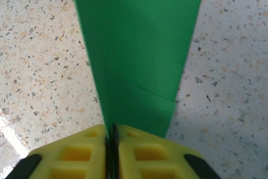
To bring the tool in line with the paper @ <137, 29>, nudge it right.
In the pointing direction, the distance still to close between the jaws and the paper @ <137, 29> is 59 mm.
